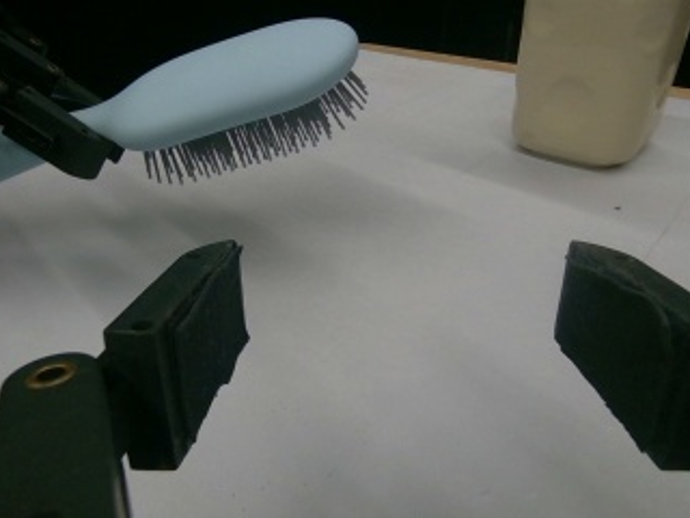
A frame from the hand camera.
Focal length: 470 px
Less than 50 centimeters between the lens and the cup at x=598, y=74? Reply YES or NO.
YES
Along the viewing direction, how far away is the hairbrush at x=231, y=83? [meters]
About 0.190 meters from the camera.
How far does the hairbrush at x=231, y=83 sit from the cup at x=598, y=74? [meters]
Roughly 0.203 meters.
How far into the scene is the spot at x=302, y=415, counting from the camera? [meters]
Depth: 0.168 meters.
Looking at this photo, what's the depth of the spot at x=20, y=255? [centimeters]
I'd estimate 27.0 centimeters.
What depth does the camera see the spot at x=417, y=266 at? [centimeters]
Maybe 23.0 centimeters.
